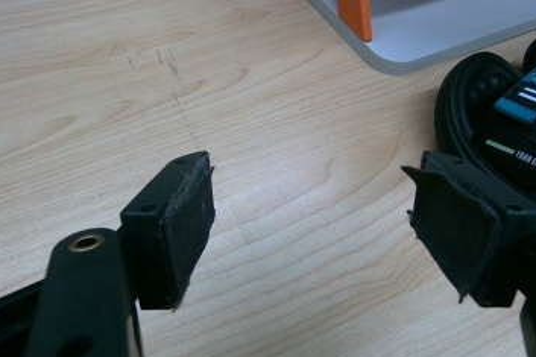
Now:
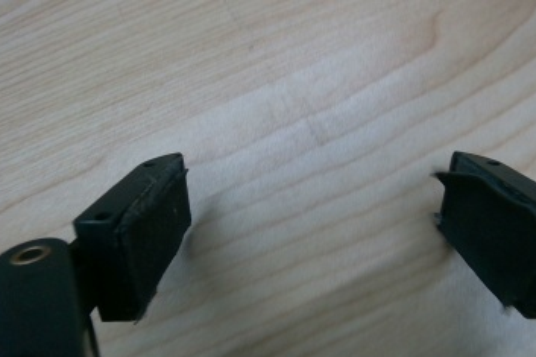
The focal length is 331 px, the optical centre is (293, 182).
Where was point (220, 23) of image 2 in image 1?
hidden
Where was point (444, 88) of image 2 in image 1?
[330, 209]
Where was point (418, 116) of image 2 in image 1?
[312, 227]
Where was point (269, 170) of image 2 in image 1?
[212, 260]
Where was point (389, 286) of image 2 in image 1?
[282, 341]
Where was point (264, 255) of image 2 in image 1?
[202, 318]
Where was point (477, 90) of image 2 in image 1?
[351, 211]
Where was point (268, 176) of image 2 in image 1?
[210, 264]
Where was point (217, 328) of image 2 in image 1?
out of view
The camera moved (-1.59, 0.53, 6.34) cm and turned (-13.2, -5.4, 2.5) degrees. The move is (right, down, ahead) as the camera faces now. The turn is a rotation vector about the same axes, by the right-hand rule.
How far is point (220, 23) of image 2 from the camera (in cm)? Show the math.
In image 1: hidden, so can't triangulate
Depth by eye ≈ 13.0 cm
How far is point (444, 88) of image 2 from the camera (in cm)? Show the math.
In image 1: (330, 209)
Lens distortion: small
Without the rotation = (330, 209) rotated by (13.2, 5.4, -2.5) degrees = (362, 130)
Disparity in x = 362 - 444 = -82 px
Pixels from centre = 362 - 293 = 69 px
Depth = (focal length * move right - pixels from centre * move ahead) / disparity = (331 * (-1.59) - 69 * 6.34) / (-82) = (-526.29 - 437.46) / (-82) = -963.75 / (-82) = 11.8 cm
